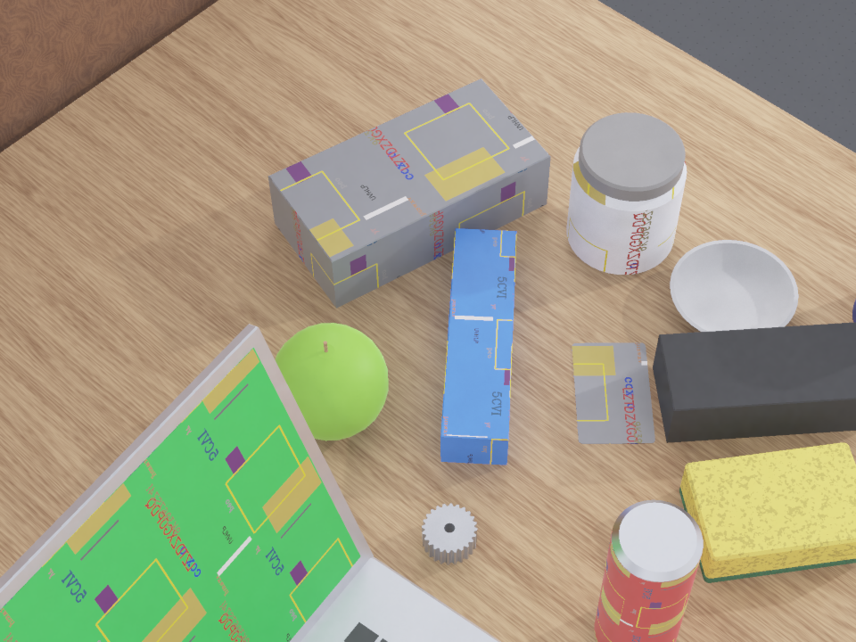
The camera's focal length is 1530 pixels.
Could you check which is nearer to the camera, the sponge at pixel (x=773, y=511) or the can at pixel (x=648, y=573)?
Between the sponge at pixel (x=773, y=511) and the can at pixel (x=648, y=573), the lens is nearest to the can.
For the log: distance between the sponge at pixel (x=773, y=511) and point (x=475, y=167)? Report lengths in inches. Round it.
The estimated distance from point (x=475, y=167) to the sponge at pixel (x=773, y=511) is 13 in.
What distance is the box at pixel (x=479, y=348) from the camera at? Report lengths in inches. Round it.
The camera is separated from the box at pixel (x=479, y=348) by 43 in.
Using depth, how far is the can at pixel (x=648, y=573) from the box at pixel (x=479, y=348)? Report lengths in inches. Round it.
Going straight from the can at pixel (x=648, y=573) to the box at pixel (x=479, y=348) covers 10 in.
Kindly provide the distance between point (x=718, y=526) and point (x=689, y=251). Report lengths in inches. Round it.
The distance from point (x=718, y=526) to point (x=689, y=251) is 9 in.
Which has the larger distance to the camera, point (x=475, y=167) or point (x=183, y=397)?
Checking point (x=475, y=167) against point (x=183, y=397), the farther from the camera turns out to be point (x=475, y=167).
